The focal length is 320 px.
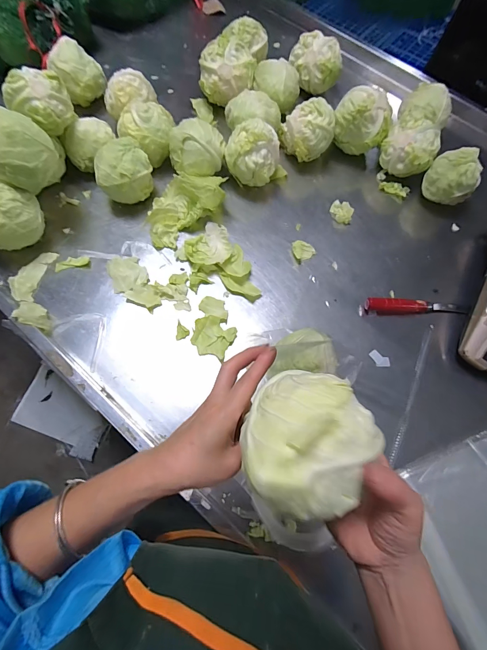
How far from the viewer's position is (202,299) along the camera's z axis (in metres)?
0.621

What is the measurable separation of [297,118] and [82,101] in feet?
1.738

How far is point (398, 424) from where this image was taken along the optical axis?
1.818ft

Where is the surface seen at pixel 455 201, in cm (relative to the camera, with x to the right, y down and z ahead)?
(44.1, -25.6, 67.6)

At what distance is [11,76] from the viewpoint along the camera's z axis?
1.894 feet

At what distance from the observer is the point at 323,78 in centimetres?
78.1

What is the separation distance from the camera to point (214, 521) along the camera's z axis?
459mm

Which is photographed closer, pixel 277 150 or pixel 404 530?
pixel 404 530

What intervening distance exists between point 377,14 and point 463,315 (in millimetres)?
2215

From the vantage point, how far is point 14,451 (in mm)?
1259

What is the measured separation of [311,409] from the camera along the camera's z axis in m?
0.230

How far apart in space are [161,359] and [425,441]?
0.472 metres

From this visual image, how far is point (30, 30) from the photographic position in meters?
0.749

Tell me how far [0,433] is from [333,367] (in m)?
1.417

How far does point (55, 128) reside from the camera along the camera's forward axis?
2.038 feet

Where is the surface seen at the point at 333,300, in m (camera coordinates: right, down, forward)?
(0.176, -0.048, 0.636)

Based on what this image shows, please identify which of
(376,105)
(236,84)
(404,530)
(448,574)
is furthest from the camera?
(236,84)

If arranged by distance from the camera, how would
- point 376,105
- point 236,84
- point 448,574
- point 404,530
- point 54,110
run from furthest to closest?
point 236,84, point 376,105, point 54,110, point 448,574, point 404,530

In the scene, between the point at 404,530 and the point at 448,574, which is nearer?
the point at 404,530

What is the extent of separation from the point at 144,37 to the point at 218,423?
3.701 ft

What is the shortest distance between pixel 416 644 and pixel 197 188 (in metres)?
0.673

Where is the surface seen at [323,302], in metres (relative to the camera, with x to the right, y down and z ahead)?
(0.156, -0.044, 0.632)

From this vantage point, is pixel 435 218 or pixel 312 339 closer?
pixel 312 339
